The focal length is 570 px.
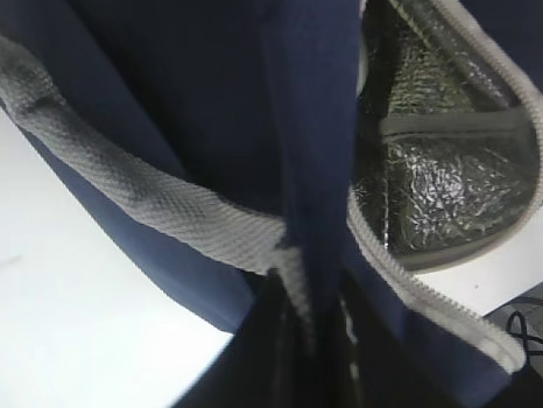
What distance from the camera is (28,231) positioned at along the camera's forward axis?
28.2cm

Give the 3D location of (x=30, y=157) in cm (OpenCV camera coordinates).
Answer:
(-11.3, -2.2, 27.5)

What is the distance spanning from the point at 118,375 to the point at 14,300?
2.61 inches

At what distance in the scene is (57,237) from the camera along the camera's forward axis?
0.941 feet

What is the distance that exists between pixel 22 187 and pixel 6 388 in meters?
0.10

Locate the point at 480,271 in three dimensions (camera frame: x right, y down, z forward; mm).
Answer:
(136, 43, 373)

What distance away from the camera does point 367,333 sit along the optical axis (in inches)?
3.56

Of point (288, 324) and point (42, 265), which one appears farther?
point (42, 265)

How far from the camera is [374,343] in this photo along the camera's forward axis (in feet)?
0.29

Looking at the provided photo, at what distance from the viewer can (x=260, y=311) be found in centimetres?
9.8

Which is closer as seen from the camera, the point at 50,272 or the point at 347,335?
the point at 347,335

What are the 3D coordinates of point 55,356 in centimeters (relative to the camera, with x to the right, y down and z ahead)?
(-10.7, 7.5, 29.9)

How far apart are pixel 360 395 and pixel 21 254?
0.807ft

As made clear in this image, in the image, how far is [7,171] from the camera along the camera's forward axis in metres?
0.27

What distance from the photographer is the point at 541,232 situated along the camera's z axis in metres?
0.38

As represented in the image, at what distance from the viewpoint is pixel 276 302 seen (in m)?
0.10

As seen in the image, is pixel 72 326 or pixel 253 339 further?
pixel 72 326

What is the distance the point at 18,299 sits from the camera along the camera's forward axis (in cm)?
28.7

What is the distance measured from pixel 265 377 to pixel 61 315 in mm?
241

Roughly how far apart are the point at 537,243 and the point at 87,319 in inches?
11.21

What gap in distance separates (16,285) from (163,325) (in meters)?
0.07
